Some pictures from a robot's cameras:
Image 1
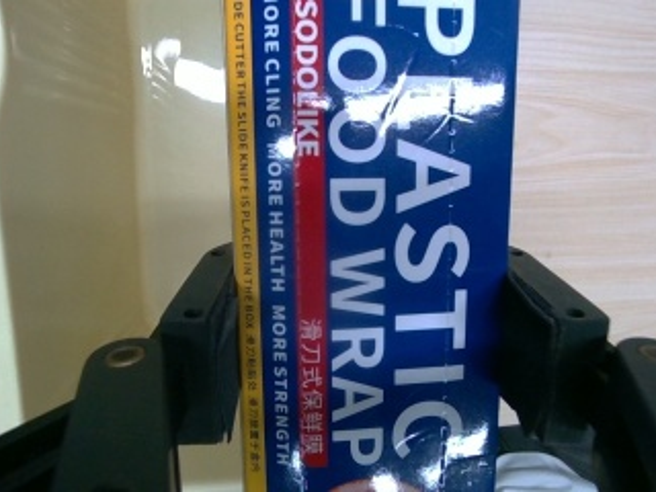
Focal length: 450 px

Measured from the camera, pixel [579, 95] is 13.2 inches away.
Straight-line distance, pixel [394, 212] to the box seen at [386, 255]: 0.3 inches.
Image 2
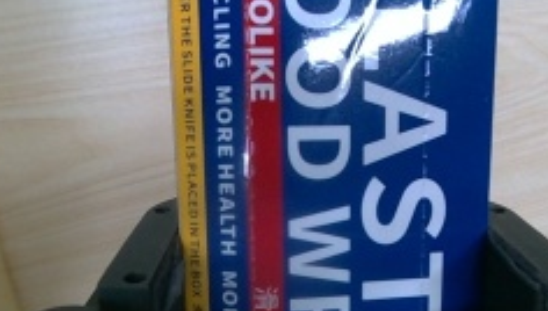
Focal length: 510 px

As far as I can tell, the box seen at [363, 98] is 3.3 inches from the camera.
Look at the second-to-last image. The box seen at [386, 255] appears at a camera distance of 3.3 inches.
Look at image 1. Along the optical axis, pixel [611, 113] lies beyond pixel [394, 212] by 10.2 inches.
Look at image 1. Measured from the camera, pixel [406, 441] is 3.5 inches away.
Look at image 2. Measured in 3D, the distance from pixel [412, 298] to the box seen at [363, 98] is 1.4 inches.
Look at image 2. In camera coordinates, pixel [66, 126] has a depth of 9.5 inches.
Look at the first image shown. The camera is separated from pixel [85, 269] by 8.8 inches.
